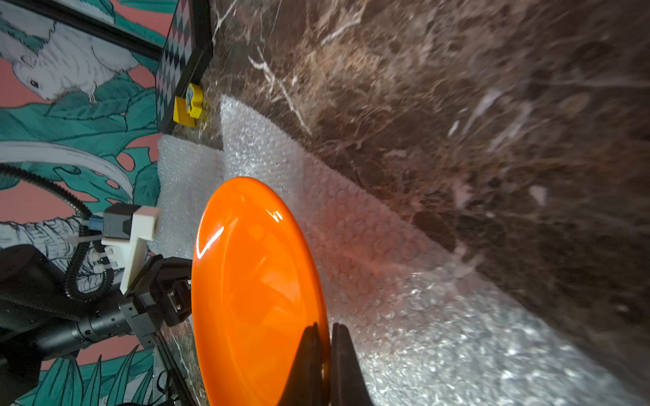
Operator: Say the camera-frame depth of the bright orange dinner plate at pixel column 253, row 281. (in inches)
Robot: 6.2in.
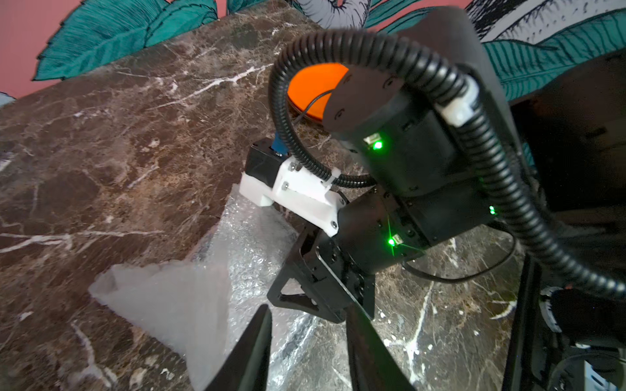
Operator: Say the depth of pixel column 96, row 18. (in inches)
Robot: 13.8in.
